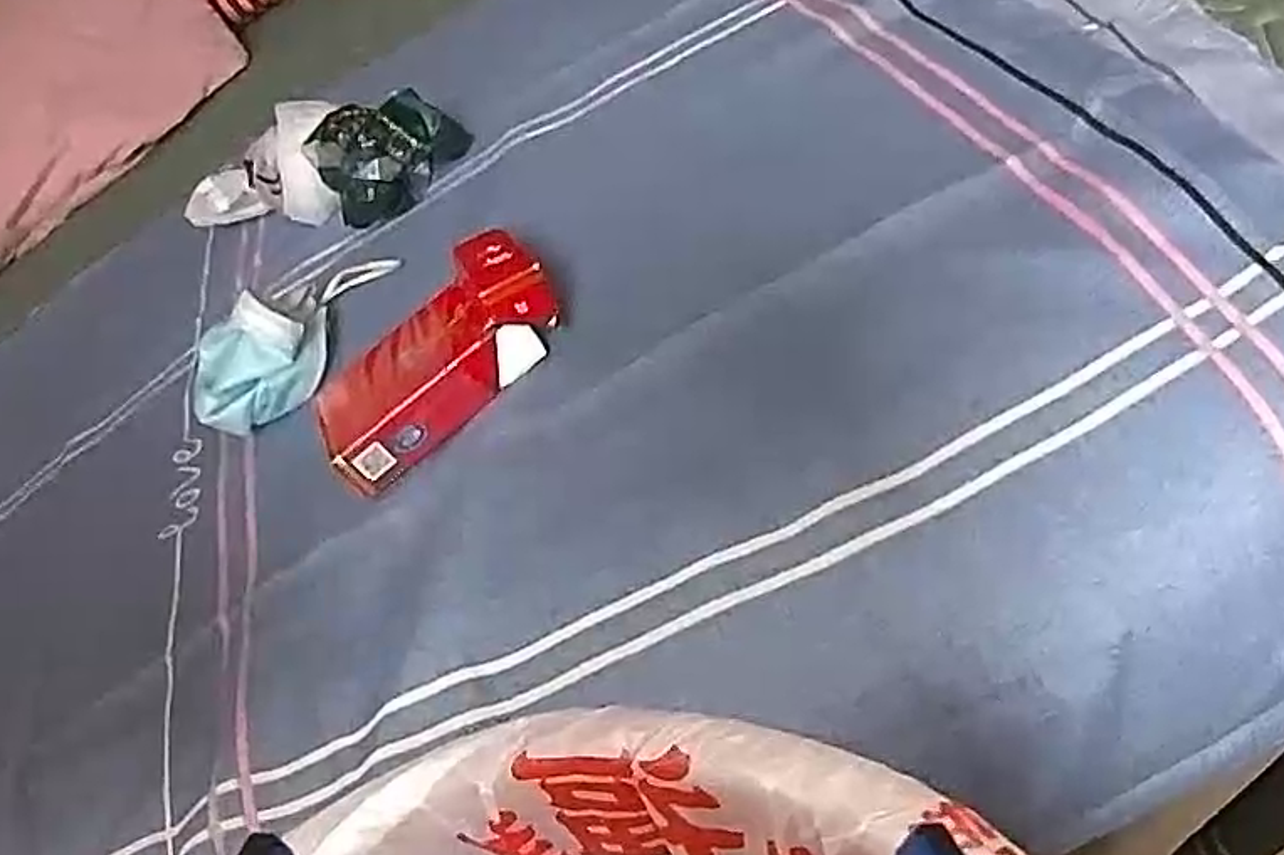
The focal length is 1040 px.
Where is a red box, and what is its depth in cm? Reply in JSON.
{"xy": [382, 412], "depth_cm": 36.0}
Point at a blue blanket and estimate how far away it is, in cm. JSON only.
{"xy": [1017, 412], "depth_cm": 26.6}
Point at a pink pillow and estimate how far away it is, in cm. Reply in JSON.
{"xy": [74, 62], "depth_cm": 87.5}
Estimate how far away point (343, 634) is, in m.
0.337
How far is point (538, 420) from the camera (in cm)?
35.1
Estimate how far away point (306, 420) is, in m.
0.429
